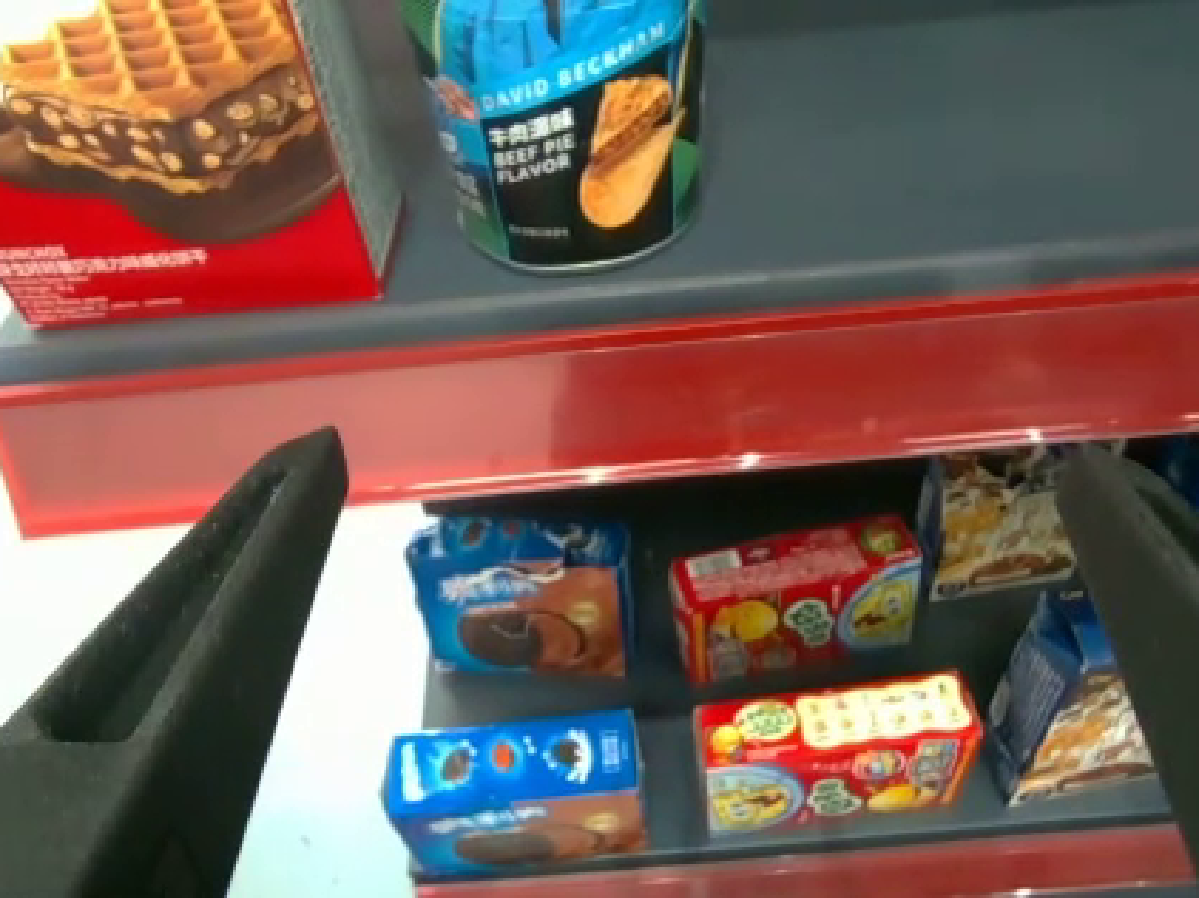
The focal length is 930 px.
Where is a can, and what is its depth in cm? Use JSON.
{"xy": [561, 75], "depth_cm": 20.7}
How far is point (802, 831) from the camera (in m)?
0.537
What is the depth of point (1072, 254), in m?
0.231
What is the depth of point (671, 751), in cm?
57.1
